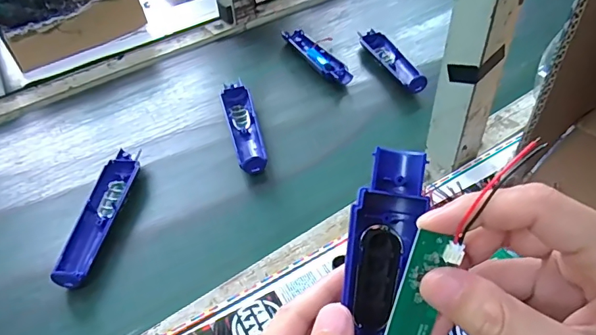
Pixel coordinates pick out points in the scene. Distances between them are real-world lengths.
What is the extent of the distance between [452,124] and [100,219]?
36.3 cm

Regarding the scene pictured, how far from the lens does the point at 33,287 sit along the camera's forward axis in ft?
1.379

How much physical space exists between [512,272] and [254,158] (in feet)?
1.107

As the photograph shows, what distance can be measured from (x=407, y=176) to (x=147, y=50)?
1.986ft

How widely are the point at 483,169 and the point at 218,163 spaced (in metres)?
0.289

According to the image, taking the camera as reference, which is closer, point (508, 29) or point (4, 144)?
point (508, 29)

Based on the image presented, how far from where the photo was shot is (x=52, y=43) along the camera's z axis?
663 millimetres

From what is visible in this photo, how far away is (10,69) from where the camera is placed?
0.669m

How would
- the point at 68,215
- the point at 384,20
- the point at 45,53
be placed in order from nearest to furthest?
the point at 68,215
the point at 45,53
the point at 384,20

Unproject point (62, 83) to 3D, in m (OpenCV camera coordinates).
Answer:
(-0.339, -0.121, 0.663)

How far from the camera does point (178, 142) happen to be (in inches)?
22.20

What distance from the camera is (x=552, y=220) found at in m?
0.168

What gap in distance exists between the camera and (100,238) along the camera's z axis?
0.448m

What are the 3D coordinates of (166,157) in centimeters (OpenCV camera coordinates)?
(-15.6, -1.1, 54.3)

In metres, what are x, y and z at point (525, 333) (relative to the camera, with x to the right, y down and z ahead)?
(0.083, 0.061, 0.168)

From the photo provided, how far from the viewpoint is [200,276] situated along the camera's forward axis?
0.445 m

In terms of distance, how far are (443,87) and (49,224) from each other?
0.420m

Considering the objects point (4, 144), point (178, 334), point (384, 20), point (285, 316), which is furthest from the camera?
point (384, 20)

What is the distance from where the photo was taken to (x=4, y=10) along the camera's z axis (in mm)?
681

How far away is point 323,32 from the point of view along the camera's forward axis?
762 mm

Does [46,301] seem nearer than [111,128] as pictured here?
Yes

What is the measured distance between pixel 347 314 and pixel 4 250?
395 mm

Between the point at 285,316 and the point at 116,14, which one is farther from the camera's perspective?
the point at 116,14
